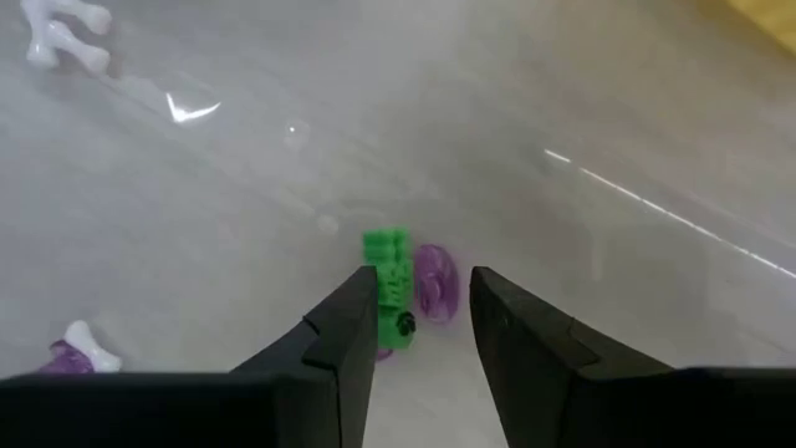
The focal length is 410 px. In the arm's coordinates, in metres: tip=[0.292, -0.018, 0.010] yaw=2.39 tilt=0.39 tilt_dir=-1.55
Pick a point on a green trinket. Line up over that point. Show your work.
Green trinket: pixel (388, 280)
Spot straight below the gripper: (440, 282)
Error right in the picture ~ -0.013 m
Error up in the picture ~ 0.001 m
Picture right, in the arm's axes = (cos(yaw), sin(yaw)) = (cos(2.39), sin(2.39)) = (-0.731, 0.683)
Picture up, in the arm's axes = (-sin(yaw), cos(yaw)) = (-0.683, -0.731)
Move = error right * picture right + error up * picture up = -0.013 * (-0.731, 0.683) + 0.001 * (-0.683, -0.731) = (0.009, -0.010) m
Target = tip + move = (0.292, -0.018) + (0.009, -0.010) = (0.301, -0.028) m
Length of the move = sqrt(0.009**2 + (-0.010)**2) = 0.013 m
Already lined up (within 0.02 m)? 0.013 < 0.02, so yes
